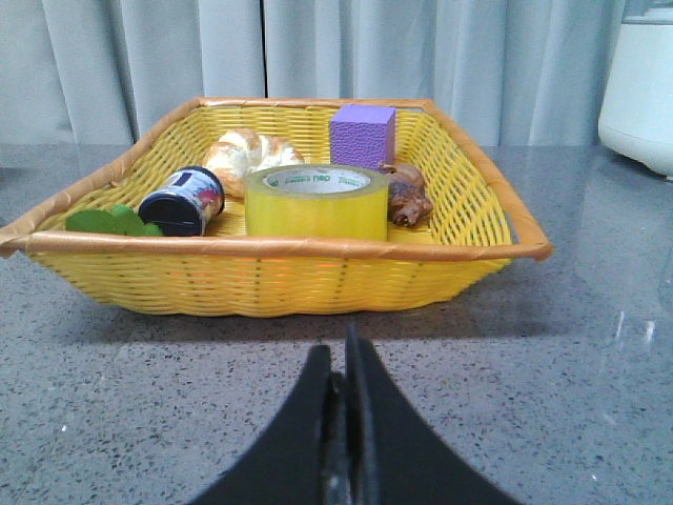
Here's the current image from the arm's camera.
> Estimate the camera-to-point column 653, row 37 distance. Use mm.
562 millimetres
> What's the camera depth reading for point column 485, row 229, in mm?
329 millimetres
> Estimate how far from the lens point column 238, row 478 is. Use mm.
67 millimetres
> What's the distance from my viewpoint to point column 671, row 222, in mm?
467 millimetres
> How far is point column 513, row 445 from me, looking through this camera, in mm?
223 millimetres
